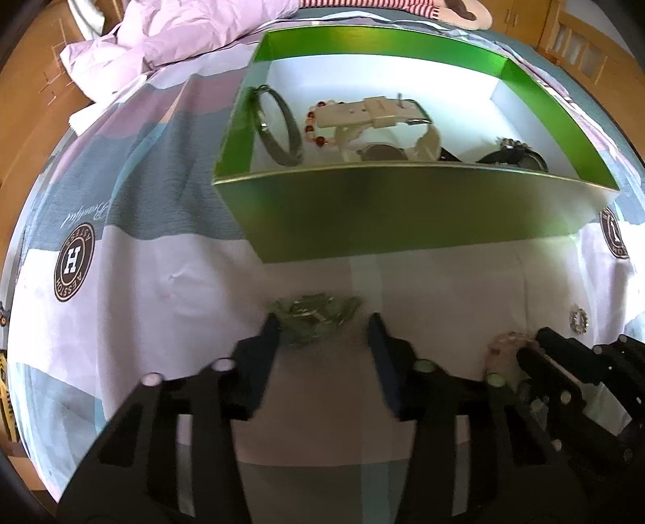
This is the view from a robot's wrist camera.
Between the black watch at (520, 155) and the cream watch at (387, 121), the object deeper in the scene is the black watch.
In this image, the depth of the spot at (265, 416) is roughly 104mm.
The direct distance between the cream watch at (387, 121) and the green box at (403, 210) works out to 49mm.
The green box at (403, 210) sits 97mm from the camera.
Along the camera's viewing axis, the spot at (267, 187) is 79mm out.
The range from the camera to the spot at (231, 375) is 73mm.
